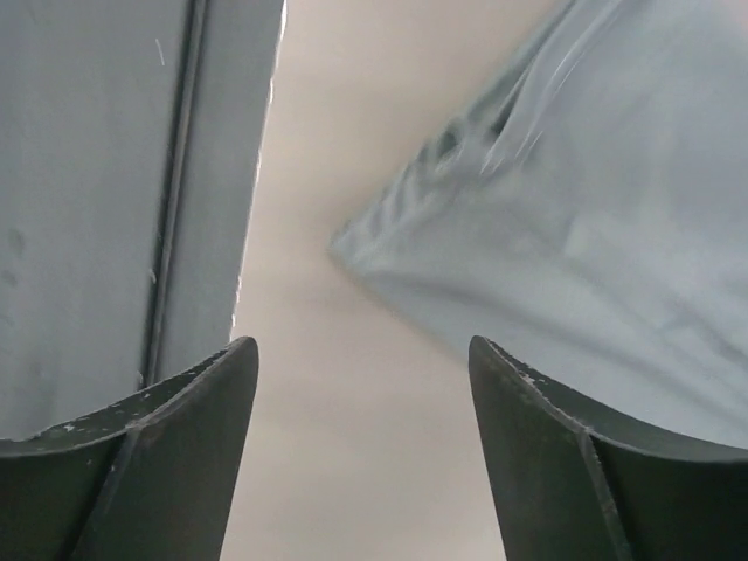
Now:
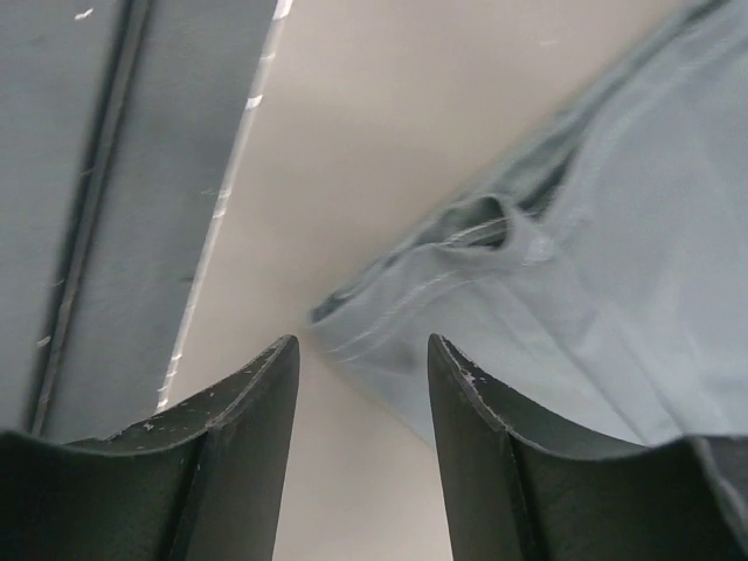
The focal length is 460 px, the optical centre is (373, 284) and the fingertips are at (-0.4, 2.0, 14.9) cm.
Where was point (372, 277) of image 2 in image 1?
[374, 206]
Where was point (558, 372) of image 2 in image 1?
[556, 273]
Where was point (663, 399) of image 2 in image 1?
[670, 293]
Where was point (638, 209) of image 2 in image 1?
[600, 120]
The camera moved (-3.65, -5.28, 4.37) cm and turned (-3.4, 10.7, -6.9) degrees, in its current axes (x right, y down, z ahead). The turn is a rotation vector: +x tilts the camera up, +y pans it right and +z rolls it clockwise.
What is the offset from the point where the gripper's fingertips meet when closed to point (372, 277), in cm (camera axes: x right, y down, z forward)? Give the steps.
In image 1: (374, 206)
Lens distortion: small
Without the rotation = (374, 206) rotated by (3.4, -10.7, 6.9) degrees = (298, 172)
Parallax in y = 172 - 277 = -105 px
Pixels from centre = 172 - 284 = -112 px
Depth = (focal length · move down - pixels from centre · move ahead) / parallax = (460 · (-5.28) - (-112) · 4.37) / (-105) = (-2428.8 - (-489.44)) / (-105) = -1939.36 / (-105) = 18.5 cm
Right of the camera = (x - centre x) · depth / focal length = (372 - 373) · 18.5 / 460 = 0.0 cm
Down from the camera = (y - centre y) · depth / focal length = (277 - 284) · 18.5 / 460 = -0.3 cm
From the fingertips = (right, down, depth) - fingertips = (0.0, -0.3, 18.5) - (-0.4, 2.0, 14.9) = (0.4, -2.3, 3.6) cm
Would closing now pinch that exact spot? no
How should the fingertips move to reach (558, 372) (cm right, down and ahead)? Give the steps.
In image 1: (556, 273)
Lens distortion: small
Without the rotation = (556, 273) rotated by (3.4, -10.7, 6.9) degrees = (464, 263)
Parallax in y = 263 - 372 = -109 px
Pixels from centre = 263 - 284 = -21 px
Depth = (focal length · move down - pixels from centre · move ahead) / parallax = (460 · (-5.28) - (-21) · 4.37) / (-109) = (-2428.8 - (-91.77)) / (-109) = -2337.03 / (-109) = 21.4 cm
Right of the camera = (x - centre x) · depth / focal length = (558 - 373) · 21.4 / 460 = 8.6 cm
Down from the camera = (y - centre y) · depth / focal length = (372 - 284) · 21.4 / 460 = 4.1 cm
From the fingertips = (right, down, depth) - fingertips = (8.6, 4.1, 21.4) - (-0.4, 2.0, 14.9) = (9.0, 2.1, 6.5) cm
Would closing now pinch that exact spot? no
